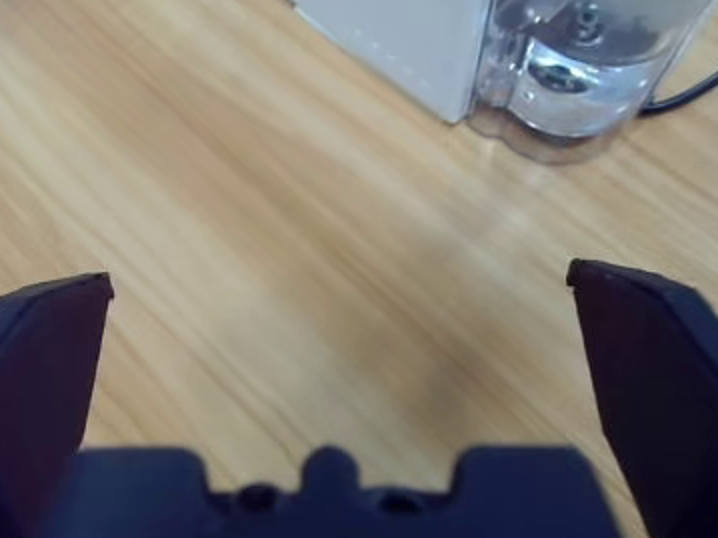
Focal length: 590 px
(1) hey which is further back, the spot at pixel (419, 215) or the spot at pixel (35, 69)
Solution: The spot at pixel (35, 69).
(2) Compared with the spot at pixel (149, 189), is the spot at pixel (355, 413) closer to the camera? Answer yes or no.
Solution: Yes.
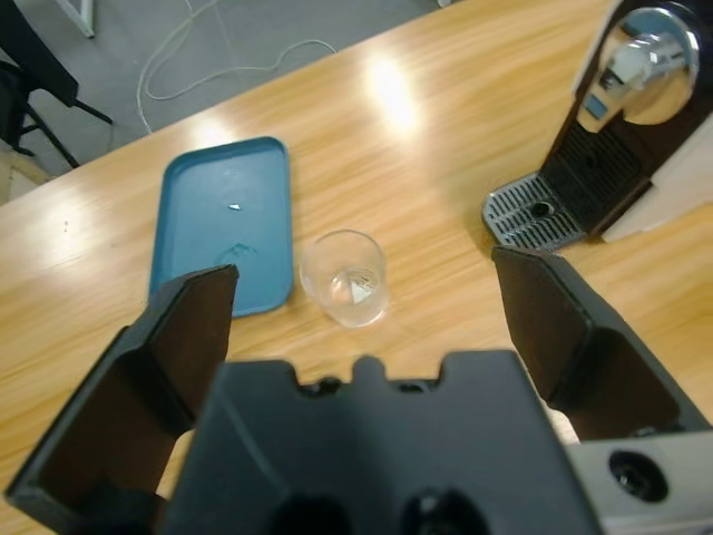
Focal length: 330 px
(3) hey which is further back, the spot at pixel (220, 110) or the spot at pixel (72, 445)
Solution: The spot at pixel (220, 110).
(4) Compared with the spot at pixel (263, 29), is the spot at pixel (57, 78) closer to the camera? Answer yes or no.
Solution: Yes.
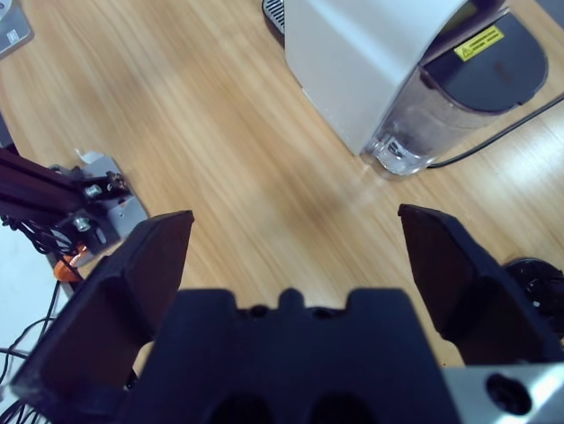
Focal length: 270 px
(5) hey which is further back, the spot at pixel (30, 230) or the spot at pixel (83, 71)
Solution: The spot at pixel (83, 71).
